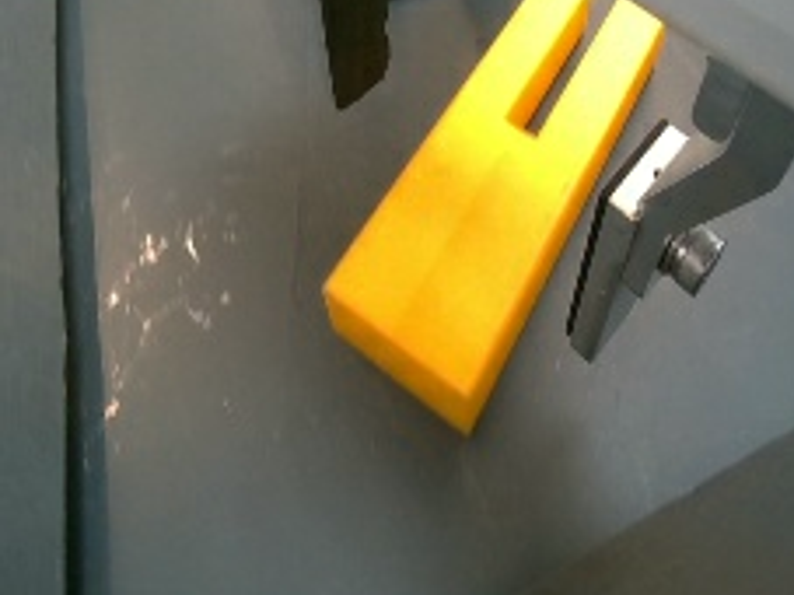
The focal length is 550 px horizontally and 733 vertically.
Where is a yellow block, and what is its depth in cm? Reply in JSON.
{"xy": [438, 285], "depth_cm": 16.3}
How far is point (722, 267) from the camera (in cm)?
18.5
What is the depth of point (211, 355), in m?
0.179
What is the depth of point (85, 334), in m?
0.185
